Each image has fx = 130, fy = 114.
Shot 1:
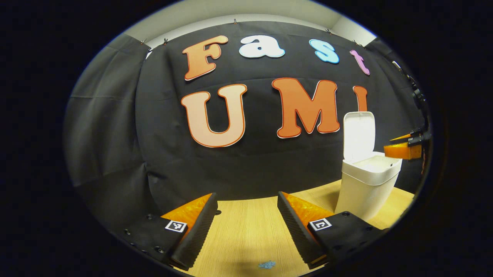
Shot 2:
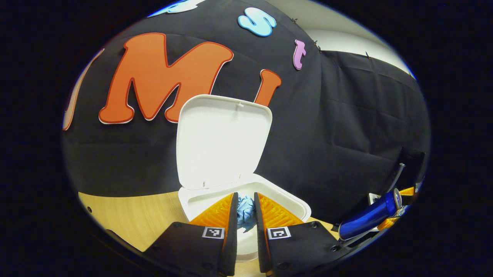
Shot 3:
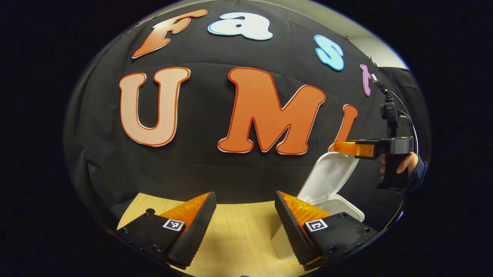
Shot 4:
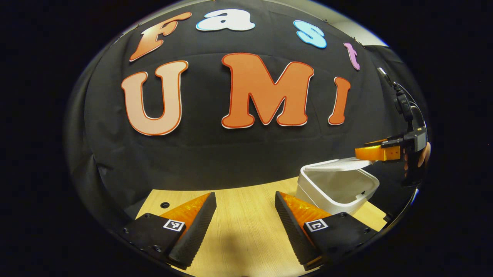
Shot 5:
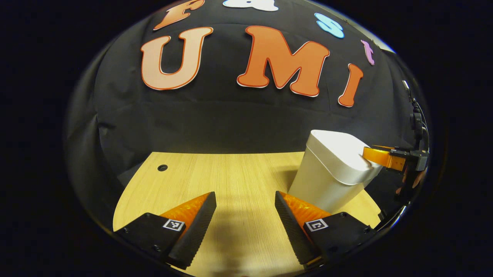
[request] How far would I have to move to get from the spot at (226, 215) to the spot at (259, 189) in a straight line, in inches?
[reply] ~6.5 inches.
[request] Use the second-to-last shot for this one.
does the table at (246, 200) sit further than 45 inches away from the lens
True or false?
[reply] False.
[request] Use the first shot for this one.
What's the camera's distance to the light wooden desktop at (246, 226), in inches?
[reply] ~14.0 inches.
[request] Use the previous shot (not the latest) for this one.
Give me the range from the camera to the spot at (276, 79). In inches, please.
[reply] ~15.0 inches.
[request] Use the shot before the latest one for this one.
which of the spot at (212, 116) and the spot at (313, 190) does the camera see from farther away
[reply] The spot at (212, 116).
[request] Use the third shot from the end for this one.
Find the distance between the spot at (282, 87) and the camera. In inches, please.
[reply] ~13.7 inches.
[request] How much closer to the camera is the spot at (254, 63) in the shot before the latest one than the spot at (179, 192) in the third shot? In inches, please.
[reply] 3.9 inches.
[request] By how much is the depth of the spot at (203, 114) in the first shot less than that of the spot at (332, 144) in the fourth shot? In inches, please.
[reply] 3.6 inches.
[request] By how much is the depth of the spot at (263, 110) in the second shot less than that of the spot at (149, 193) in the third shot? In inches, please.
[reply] 7.0 inches.
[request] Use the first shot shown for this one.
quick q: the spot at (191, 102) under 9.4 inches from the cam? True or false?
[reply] False.
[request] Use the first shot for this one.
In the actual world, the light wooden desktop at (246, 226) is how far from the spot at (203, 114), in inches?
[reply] ~21.6 inches.
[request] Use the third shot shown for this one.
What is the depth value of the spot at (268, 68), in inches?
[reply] ~12.6 inches.
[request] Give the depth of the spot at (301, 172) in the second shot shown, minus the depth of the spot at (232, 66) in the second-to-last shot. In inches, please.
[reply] 23.3 inches.
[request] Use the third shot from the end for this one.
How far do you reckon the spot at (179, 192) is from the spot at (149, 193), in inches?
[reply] ~8.3 inches.
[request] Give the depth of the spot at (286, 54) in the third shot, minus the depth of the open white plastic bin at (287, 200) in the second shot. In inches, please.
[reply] 2.4 inches.
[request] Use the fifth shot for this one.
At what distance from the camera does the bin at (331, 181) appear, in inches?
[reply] ~8.0 inches.
